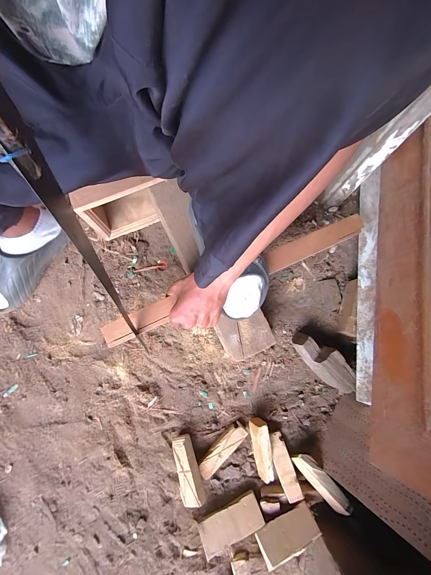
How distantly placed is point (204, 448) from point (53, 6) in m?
0.692

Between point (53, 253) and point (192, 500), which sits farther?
point (53, 253)

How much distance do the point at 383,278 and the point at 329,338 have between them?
186 millimetres

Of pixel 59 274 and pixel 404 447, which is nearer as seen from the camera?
pixel 404 447

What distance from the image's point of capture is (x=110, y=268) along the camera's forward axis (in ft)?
2.039

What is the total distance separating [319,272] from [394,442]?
1.207ft

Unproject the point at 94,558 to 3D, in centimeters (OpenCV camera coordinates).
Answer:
(-24.0, 53.7, 50.1)

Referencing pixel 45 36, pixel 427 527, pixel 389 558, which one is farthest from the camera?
pixel 389 558

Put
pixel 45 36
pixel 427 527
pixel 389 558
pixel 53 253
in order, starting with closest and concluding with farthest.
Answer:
pixel 45 36
pixel 427 527
pixel 389 558
pixel 53 253

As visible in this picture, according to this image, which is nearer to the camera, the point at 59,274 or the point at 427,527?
the point at 427,527

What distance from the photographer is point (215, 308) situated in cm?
41.2

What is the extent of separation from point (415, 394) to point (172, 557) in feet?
1.781

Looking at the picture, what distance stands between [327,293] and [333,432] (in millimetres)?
305

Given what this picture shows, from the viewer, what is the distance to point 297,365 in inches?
23.34

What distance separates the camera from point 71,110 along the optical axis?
1.066ft

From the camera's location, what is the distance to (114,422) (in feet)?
1.845

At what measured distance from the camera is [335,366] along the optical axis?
0.531 metres

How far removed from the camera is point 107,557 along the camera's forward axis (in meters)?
0.499

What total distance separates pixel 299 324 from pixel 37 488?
0.668 m

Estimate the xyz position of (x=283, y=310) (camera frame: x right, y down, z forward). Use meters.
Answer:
(0.167, 0.056, 0.619)

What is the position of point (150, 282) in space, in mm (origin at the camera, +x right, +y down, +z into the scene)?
(-161, -13, 630)

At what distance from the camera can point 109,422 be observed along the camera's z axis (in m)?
0.564

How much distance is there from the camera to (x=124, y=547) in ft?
1.656
